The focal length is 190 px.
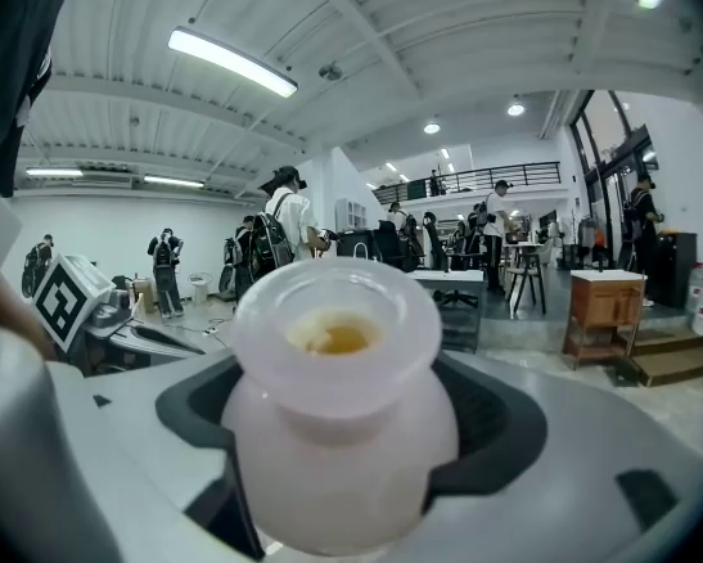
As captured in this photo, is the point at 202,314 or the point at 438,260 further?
the point at 202,314

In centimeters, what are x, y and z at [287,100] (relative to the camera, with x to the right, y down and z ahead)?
(-77.3, -215.3, 167.2)

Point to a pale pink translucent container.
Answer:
(338,417)

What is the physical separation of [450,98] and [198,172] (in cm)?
428.0

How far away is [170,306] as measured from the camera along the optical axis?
113.63 inches

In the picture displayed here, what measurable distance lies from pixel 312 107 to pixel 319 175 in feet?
3.107

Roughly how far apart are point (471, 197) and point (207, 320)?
8.415m

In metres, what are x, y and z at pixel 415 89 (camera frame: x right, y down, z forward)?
(0.713, -2.019, 1.425)

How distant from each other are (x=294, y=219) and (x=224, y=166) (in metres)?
3.574

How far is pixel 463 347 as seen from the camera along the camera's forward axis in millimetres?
1795

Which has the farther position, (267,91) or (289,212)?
(267,91)

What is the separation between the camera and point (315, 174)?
2579 millimetres

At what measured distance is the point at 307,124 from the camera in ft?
7.208

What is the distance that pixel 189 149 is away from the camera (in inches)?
87.82

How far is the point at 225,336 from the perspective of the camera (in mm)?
2304

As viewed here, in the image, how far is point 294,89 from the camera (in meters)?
1.249

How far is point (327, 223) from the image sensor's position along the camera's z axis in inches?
106.49

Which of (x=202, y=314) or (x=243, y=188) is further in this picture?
(x=243, y=188)
